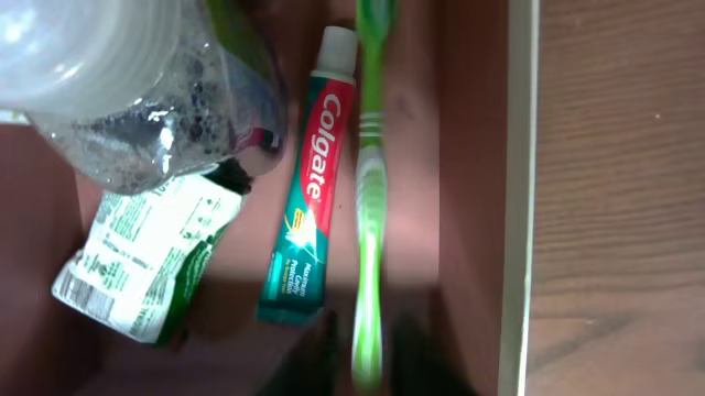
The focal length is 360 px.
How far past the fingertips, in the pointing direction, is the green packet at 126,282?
The approach-axis offset between the TCP and the green packet at 126,282 is 5.1 cm.

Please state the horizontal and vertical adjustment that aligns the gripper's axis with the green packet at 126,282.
To line the gripper up with the green packet at 126,282 in its own frame, it should move 9.9 cm to the left and 2.8 cm down.

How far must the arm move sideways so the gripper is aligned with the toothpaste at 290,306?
To line the gripper up with the toothpaste at 290,306, it needs to move 3.2 cm to the left.

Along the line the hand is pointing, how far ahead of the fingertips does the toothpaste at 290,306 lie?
Ignoring sideways offset, the toothpaste at 290,306 is ahead of the fingertips along the tool axis by 6.6 cm.

